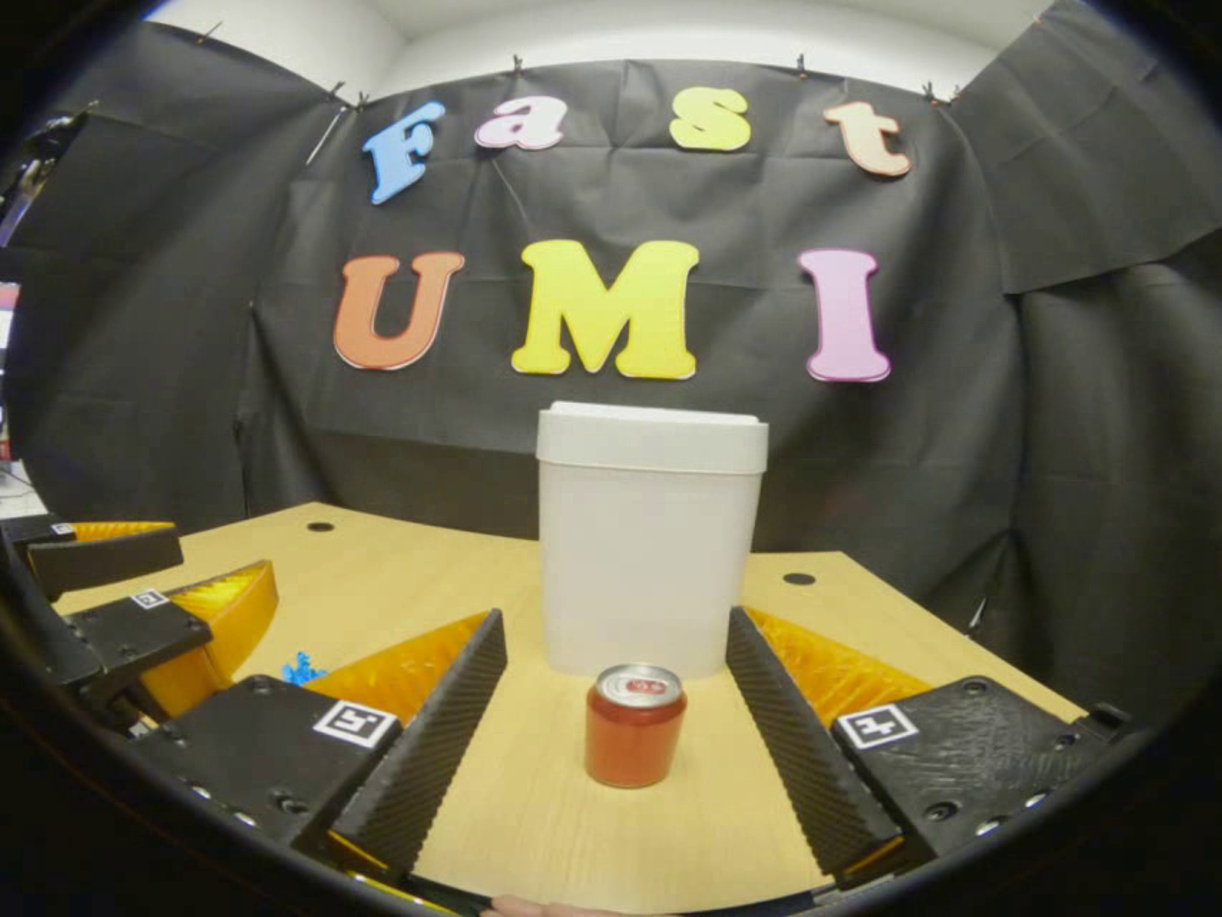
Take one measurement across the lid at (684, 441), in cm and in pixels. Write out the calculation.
Real size ≈ 19.3 cm
Opposite edges: (539, 431), (766, 447)
Size in pixels = √((766 − 539)² + (447 − 431)²) = 228 px
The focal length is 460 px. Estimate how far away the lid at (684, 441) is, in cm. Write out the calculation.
Distance from the camera = focal length × real size ÷ size in pixels = 460 × 19.3 ÷ 228 = 38.9 cm
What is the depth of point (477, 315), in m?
0.880
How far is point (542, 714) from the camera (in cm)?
32.5
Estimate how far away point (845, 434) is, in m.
0.788
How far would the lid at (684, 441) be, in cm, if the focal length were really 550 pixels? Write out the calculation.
Distance from the camera = focal length × real size ÷ size in pixels = 550 × 19.3 ÷ 228 = 46.6 cm
